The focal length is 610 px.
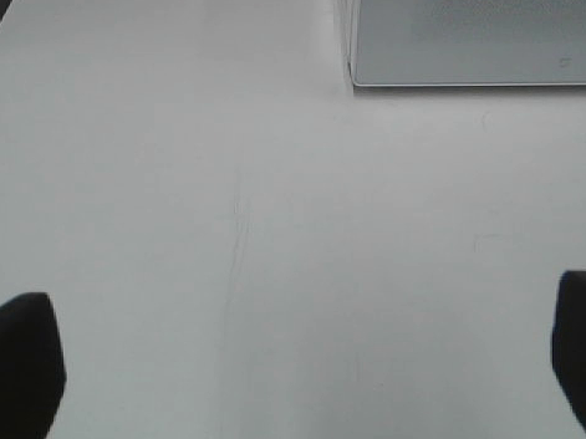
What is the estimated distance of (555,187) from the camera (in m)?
0.464

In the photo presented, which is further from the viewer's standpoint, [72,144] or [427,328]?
[72,144]

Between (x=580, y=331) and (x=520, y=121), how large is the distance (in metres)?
0.435

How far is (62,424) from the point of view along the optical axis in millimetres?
369

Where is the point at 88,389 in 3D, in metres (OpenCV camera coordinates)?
(-0.121, 0.101, 0.381)

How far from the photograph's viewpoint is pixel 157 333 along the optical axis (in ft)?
1.317

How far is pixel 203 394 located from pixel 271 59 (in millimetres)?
325

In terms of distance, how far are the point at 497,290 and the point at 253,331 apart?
0.538 ft

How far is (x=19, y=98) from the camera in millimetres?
548

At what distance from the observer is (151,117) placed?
529 millimetres

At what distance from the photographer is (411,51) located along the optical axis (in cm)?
49.5

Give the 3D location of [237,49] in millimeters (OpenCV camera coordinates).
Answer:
(-54, -165, 585)

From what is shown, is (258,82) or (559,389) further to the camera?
(258,82)

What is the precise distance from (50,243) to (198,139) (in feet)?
0.457

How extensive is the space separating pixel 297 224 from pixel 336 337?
94 mm

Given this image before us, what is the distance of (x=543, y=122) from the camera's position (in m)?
0.508

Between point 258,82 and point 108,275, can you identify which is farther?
point 258,82

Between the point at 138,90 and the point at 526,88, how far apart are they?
0.347 m

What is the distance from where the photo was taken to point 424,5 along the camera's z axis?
18.15 inches

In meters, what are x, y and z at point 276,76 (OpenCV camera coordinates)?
(-0.015, -0.132, 0.558)

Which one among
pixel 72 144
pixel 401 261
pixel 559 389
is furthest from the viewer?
pixel 72 144

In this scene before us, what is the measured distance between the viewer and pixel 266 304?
412 mm

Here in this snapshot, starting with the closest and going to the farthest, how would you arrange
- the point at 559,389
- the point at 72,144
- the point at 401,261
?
the point at 559,389
the point at 401,261
the point at 72,144
